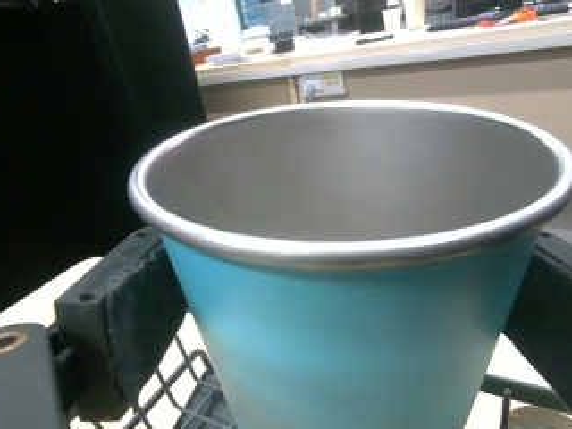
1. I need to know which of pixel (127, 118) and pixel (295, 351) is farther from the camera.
Pixel (127, 118)
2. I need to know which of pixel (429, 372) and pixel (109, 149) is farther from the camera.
Pixel (109, 149)
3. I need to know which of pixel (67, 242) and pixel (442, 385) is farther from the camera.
Pixel (67, 242)
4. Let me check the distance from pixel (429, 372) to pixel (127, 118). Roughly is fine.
~1.4 m
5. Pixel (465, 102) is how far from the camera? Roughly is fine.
~1.2 m
